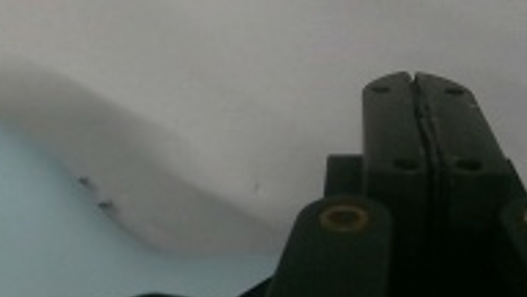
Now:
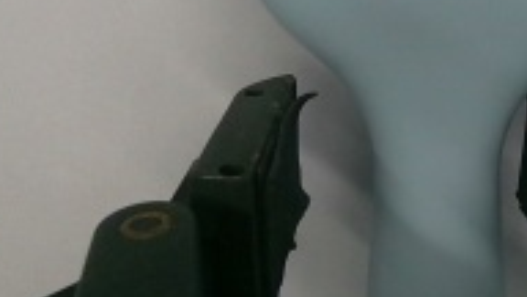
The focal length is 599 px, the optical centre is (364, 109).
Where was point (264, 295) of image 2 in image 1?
on the gripper
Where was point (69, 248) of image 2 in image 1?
out of view
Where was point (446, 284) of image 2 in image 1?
out of view
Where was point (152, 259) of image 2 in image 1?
on the gripper
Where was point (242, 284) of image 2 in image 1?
on the gripper
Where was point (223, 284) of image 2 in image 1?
on the gripper
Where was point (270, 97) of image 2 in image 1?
on the gripper
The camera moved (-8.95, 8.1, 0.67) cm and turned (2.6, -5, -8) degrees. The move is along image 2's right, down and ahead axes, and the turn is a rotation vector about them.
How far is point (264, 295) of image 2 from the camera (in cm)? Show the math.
Same point in image 1: it moves with the camera, so can't triangulate
Depth by eye ~ 7.7 cm
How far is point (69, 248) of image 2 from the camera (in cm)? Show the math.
Same point in image 1: out of view, so can't triangulate
Depth by eye ~ 12.7 cm
